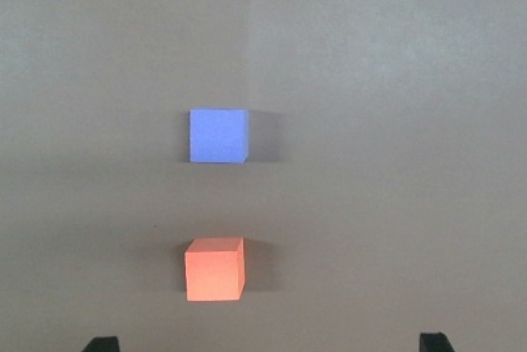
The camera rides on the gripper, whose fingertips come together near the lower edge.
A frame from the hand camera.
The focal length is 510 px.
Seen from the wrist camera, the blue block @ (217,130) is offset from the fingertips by 8 cm left.
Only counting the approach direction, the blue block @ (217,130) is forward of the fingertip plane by 41 cm.
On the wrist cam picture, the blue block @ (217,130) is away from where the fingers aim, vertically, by 4 cm up.
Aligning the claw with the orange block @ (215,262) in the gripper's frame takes 9 cm left and 11 cm down.
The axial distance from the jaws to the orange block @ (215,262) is 42 cm.
